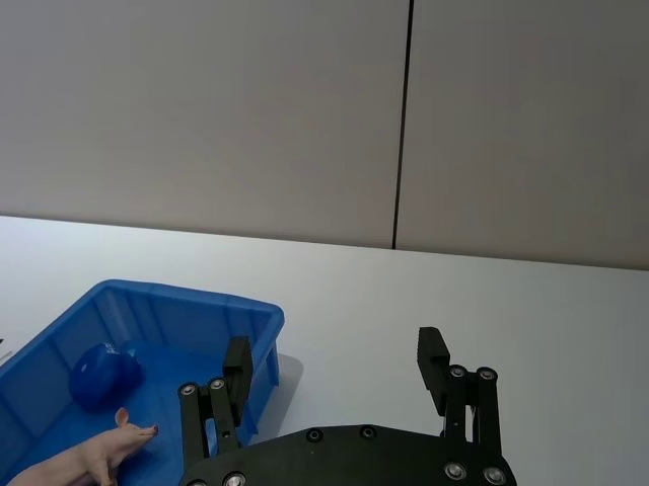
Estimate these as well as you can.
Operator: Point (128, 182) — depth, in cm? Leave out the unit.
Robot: 55.3
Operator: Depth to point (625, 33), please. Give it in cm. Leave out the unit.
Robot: 35.1
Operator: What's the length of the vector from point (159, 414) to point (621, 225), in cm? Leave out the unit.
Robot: 50.7
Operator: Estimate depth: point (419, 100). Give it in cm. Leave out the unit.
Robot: 42.0
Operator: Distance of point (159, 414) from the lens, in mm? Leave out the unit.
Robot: 320
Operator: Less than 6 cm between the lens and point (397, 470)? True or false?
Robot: False
